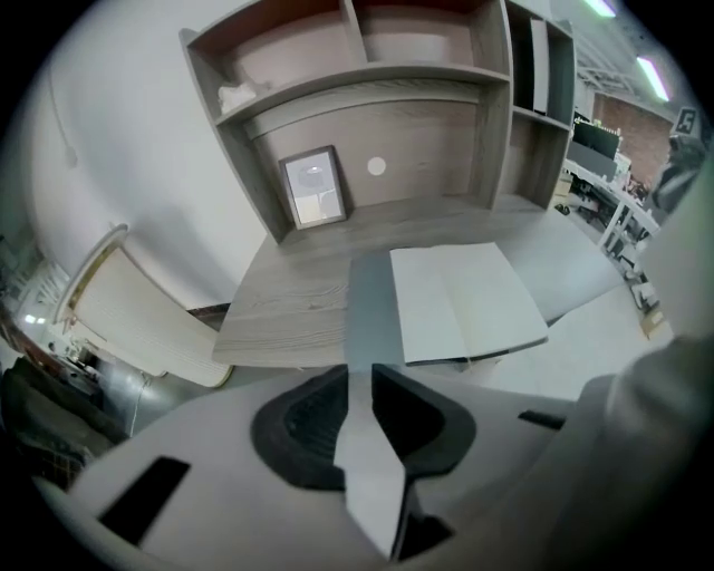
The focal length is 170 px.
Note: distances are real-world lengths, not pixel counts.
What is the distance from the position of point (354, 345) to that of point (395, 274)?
0.14 m

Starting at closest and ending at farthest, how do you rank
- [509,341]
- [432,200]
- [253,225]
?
[509,341], [432,200], [253,225]

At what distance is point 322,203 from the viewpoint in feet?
1.43

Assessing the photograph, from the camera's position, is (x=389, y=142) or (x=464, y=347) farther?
(x=389, y=142)

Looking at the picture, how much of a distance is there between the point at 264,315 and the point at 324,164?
39.5cm

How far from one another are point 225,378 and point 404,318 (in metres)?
0.92

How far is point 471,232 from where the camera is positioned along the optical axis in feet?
1.10

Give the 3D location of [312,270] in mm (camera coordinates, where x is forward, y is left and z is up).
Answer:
(347, 96, 30)

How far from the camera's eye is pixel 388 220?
1.379 feet

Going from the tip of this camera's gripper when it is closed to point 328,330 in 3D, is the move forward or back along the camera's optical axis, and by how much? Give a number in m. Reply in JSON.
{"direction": "forward", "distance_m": 0.141}

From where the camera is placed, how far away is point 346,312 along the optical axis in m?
0.27

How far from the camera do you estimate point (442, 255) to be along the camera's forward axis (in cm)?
29.8

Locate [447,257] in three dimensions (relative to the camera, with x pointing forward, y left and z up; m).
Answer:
(0.293, -0.170, 0.052)

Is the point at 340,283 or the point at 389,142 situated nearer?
the point at 340,283

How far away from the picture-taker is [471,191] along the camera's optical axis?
1.461ft

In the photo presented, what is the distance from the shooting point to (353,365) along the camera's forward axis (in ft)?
0.69

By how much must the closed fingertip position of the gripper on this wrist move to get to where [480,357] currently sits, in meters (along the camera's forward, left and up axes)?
(0.067, -0.148, -0.040)

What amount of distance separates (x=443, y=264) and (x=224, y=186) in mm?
645

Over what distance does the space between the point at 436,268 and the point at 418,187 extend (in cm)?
32.8

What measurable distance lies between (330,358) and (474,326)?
205 mm

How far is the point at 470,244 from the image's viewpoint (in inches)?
11.92

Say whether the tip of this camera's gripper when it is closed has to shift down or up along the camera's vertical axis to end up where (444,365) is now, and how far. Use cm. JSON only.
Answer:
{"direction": "down", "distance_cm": 4.7}

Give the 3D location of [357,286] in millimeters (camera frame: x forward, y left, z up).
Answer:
(297, 1, -2)

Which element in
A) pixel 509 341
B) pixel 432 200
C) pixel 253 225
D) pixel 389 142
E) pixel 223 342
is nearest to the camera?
pixel 509 341

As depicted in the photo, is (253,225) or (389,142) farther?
(253,225)

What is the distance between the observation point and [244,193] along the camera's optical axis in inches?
12.72

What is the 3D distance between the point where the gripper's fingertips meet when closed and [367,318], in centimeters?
14.3
